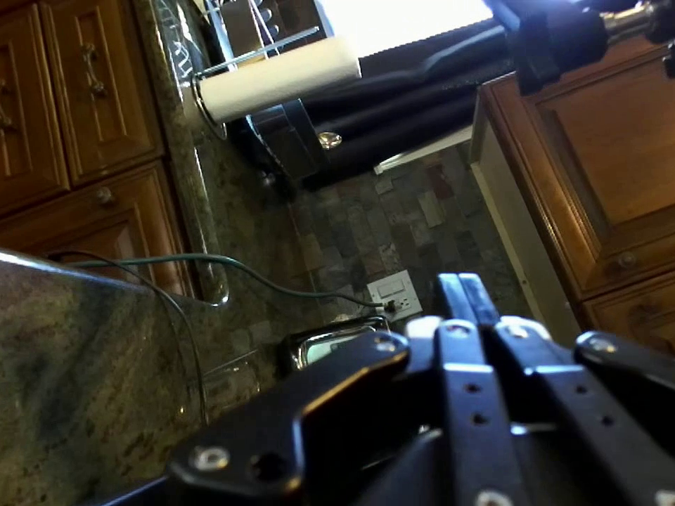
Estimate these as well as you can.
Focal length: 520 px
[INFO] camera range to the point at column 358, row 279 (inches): 52.8
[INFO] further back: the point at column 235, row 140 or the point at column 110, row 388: point at column 235, row 140
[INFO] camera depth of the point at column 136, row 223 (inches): 31.1
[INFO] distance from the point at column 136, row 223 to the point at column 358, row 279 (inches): 26.2
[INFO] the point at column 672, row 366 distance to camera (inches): 4.3
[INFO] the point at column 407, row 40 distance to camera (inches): 54.6
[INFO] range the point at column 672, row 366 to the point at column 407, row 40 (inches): 55.8
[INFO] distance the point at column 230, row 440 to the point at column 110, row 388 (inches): 13.8
